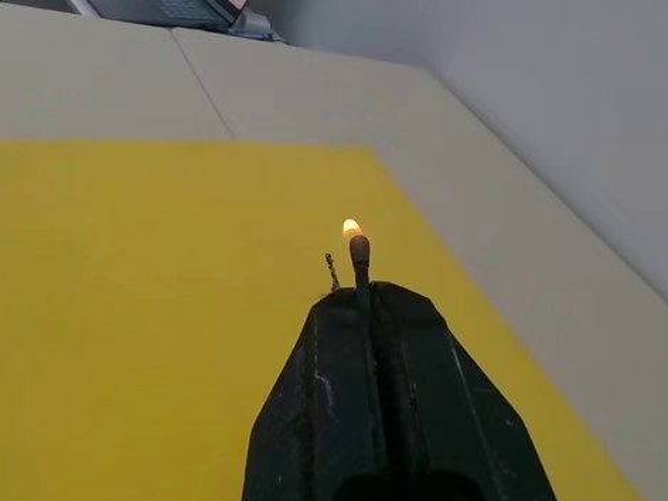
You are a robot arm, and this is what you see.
Question: Estimate depth: the spot at x=382, y=372.
Answer: approx. 7.5 cm

Question: Tell me: the spot at x=463, y=123 or the spot at x=600, y=263, which is nearer the camera?
Answer: the spot at x=600, y=263

Question: How far does the spot at x=477, y=402 sit from the spot at x=382, y=372?
Answer: approx. 1.3 cm

Question: Depth estimate for the spot at x=657, y=314, please.
Answer: approx. 52.0 cm

Question: Does the spot at x=160, y=77 appear closer to the camera than the spot at x=477, y=402 in this picture? (Y/N)
Answer: N

Question: how far away is the spot at x=585, y=245 from the camera in this shot
Answer: approx. 57.0 cm

Question: Measure the spot at x=463, y=123 to the spot at x=160, y=77, straight line.
Answer: approx. 37.4 cm

